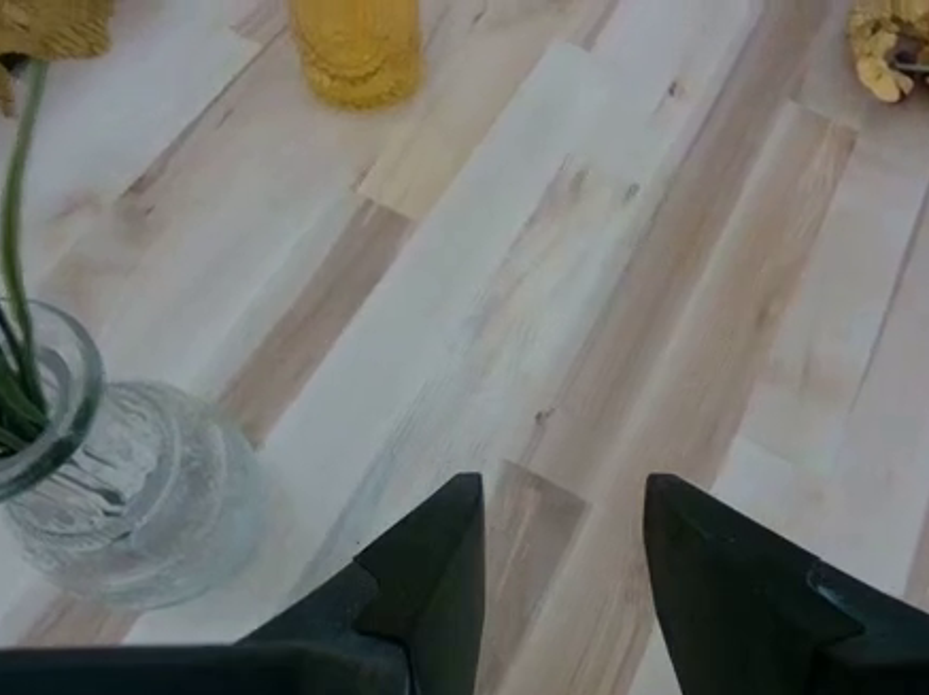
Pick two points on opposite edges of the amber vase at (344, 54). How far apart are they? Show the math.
True size ~ 6.0 cm
Edge pixels: (300, 54), (421, 54)
Size in the image = 421 - 300 = 121 px
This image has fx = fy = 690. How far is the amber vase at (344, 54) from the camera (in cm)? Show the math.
Depth = focal length * true size / size in the image = 690 * 6.0 / 121 = 34.2 cm
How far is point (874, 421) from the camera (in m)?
0.31
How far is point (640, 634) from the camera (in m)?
0.27
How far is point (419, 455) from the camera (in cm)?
29.2
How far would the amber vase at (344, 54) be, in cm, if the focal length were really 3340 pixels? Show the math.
Depth = focal length * true size / size in the image = 3340 * 6.0 / 121 = 165.6 cm
